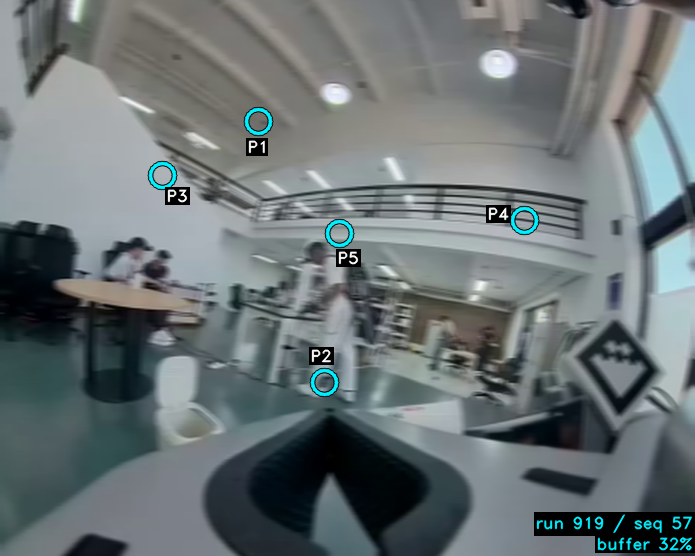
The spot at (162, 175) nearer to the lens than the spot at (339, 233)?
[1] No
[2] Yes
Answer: 2
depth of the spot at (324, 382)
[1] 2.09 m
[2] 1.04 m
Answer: 1
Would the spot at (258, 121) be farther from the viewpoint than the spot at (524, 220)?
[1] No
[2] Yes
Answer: 2
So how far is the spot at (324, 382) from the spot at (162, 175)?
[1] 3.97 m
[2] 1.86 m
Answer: 1
